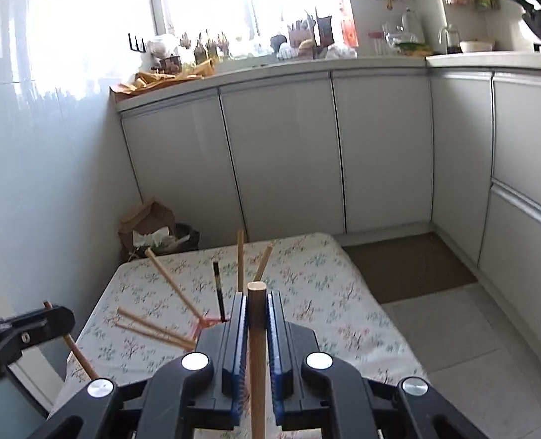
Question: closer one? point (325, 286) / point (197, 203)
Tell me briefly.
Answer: Point (325, 286) is closer.

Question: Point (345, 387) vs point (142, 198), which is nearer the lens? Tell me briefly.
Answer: Point (345, 387).

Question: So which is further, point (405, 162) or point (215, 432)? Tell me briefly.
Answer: That would be point (405, 162).

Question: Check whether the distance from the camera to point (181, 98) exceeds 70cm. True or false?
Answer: True

